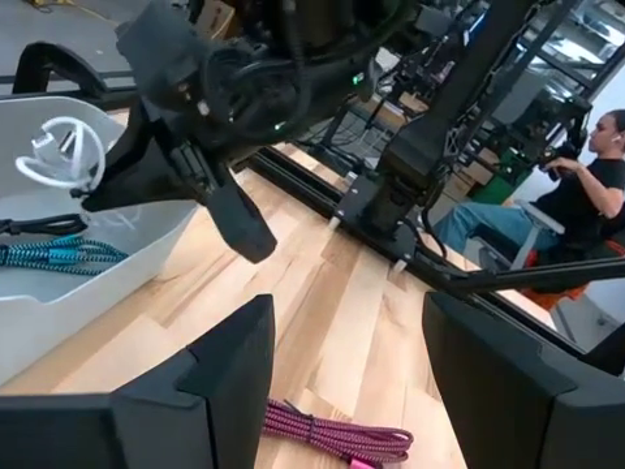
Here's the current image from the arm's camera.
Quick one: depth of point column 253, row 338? 7.9cm
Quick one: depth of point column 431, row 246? 61.8cm
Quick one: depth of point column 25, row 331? 21.0cm
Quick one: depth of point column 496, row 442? 7.3cm
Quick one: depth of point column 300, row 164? 64.1cm
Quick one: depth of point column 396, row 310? 48.6cm
